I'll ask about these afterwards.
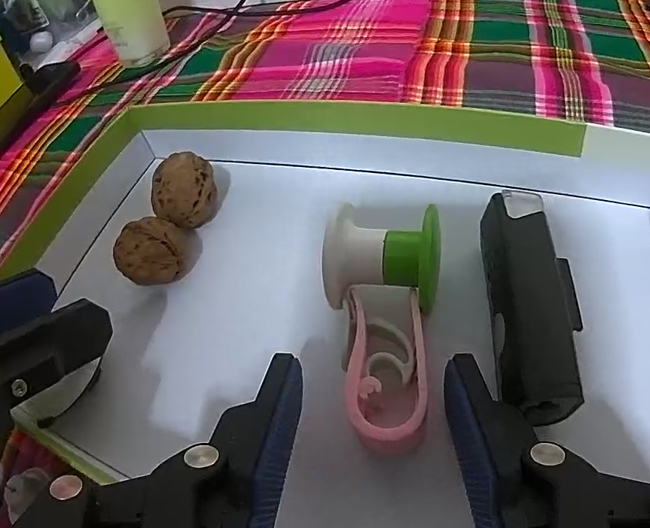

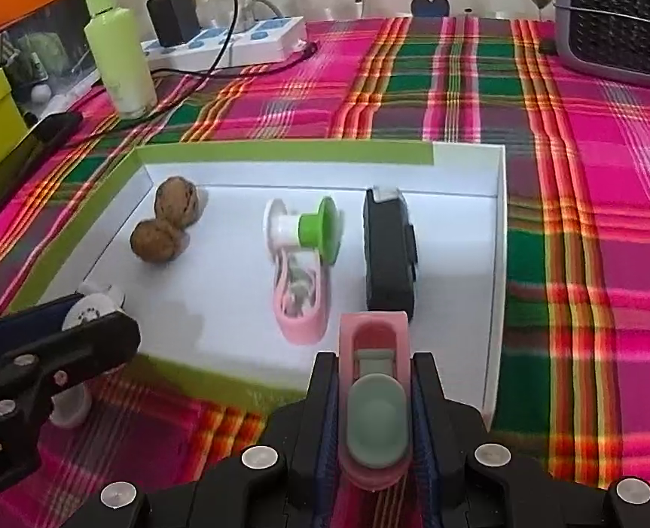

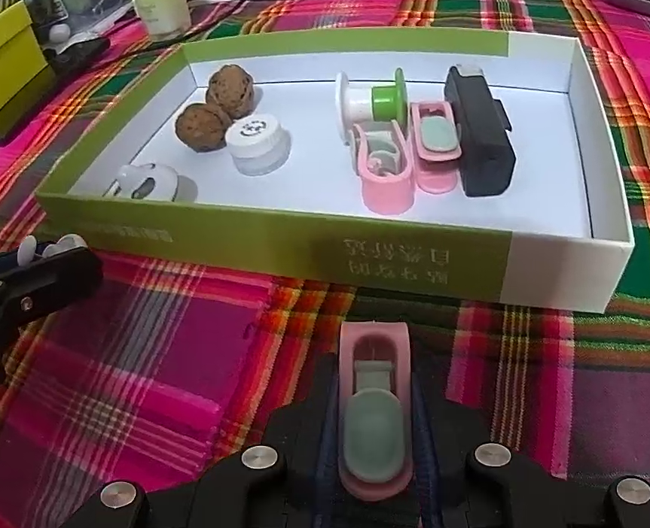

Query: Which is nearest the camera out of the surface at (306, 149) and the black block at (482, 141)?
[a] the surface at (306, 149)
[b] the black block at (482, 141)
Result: [b] the black block at (482, 141)
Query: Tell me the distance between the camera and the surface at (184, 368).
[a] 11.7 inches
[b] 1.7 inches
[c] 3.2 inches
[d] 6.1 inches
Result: [d] 6.1 inches
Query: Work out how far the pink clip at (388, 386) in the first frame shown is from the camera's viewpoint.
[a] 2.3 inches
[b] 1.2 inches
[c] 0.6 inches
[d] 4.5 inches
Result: [d] 4.5 inches
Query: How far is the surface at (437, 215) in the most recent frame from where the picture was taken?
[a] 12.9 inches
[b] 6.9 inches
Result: [b] 6.9 inches
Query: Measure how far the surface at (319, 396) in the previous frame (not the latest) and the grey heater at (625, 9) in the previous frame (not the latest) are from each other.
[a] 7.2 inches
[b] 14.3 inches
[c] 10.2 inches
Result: [b] 14.3 inches
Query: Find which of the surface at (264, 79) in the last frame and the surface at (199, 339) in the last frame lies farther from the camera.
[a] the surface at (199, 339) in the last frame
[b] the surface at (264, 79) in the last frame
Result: [b] the surface at (264, 79) in the last frame
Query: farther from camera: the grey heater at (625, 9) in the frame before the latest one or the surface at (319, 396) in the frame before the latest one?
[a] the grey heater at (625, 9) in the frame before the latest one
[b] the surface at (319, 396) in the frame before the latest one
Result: [a] the grey heater at (625, 9) in the frame before the latest one
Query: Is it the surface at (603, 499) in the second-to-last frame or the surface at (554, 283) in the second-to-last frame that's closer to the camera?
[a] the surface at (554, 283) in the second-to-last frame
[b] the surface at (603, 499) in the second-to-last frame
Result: [b] the surface at (603, 499) in the second-to-last frame
